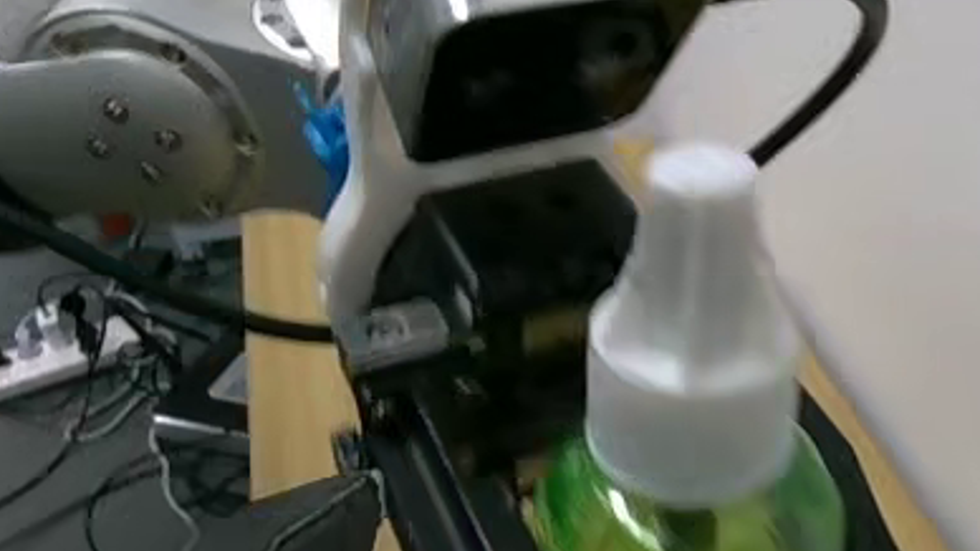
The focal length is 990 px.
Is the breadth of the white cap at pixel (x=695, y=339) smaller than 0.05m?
yes
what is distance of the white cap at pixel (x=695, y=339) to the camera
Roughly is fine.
11cm
